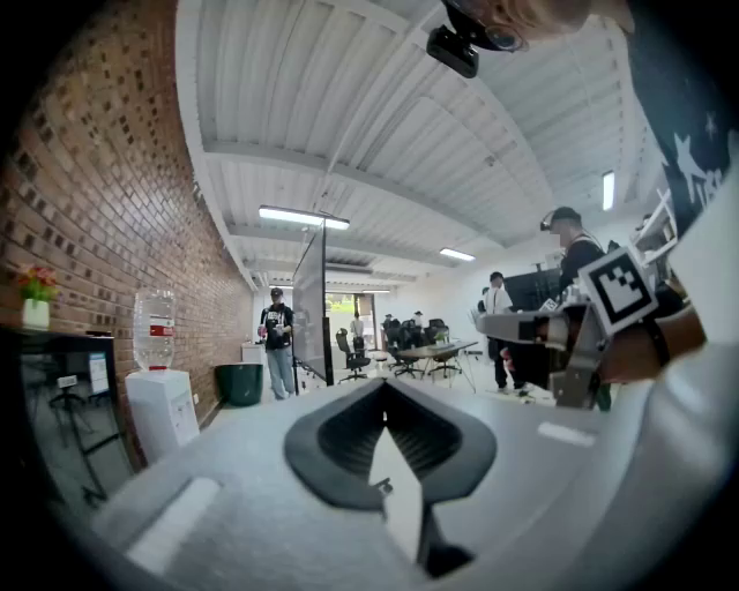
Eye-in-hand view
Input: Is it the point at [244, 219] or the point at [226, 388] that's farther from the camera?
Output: the point at [244, 219]
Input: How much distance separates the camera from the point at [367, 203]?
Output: ~2.16 metres
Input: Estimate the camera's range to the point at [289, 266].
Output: ~3.68 metres
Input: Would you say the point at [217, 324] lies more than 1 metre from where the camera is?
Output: yes
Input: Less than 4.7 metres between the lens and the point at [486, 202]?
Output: yes
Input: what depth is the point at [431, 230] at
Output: ~2.88 metres
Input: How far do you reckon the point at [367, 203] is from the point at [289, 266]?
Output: ~2.45 metres
